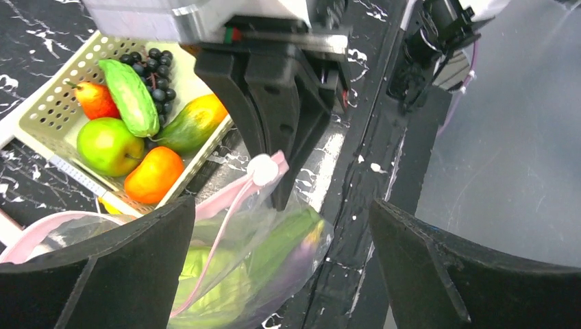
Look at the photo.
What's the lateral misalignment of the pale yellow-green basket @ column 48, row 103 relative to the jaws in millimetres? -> 306 to the left
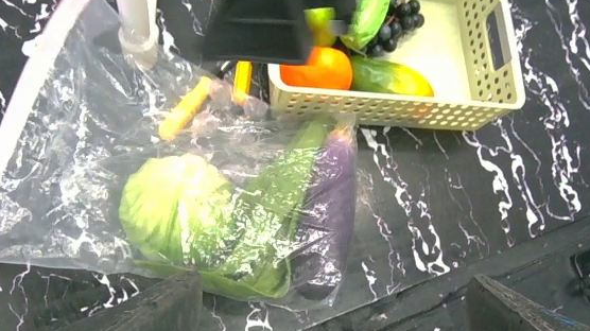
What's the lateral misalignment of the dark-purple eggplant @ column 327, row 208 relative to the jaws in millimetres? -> 8 to the left
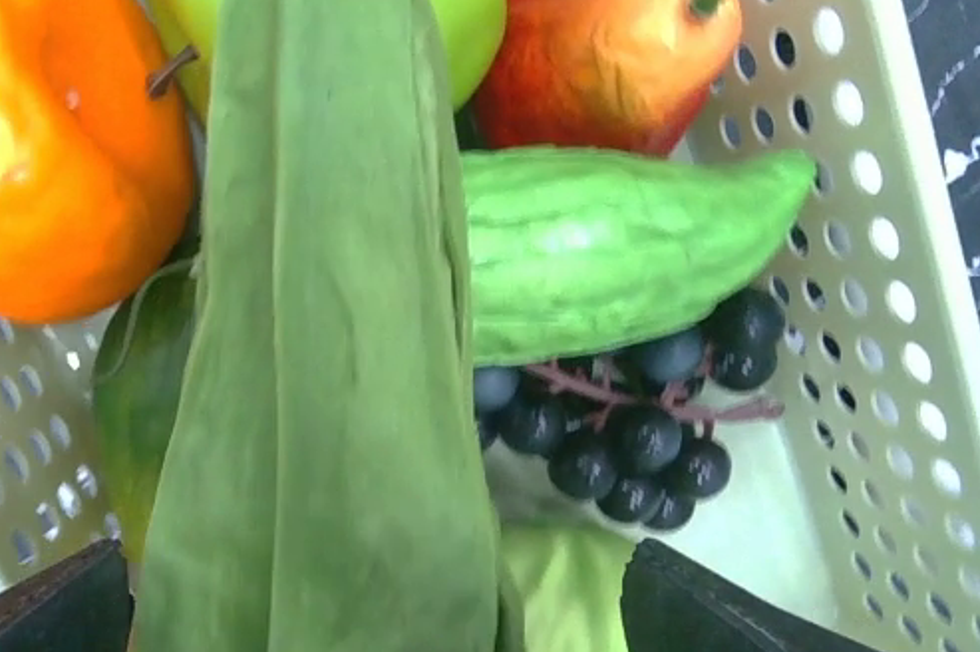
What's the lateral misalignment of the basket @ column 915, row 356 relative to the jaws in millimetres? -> 124 to the right
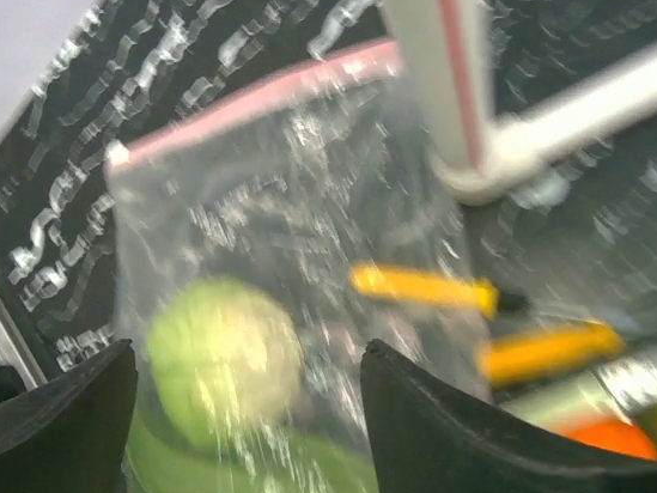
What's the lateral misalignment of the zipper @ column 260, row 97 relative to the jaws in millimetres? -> 10 to the right
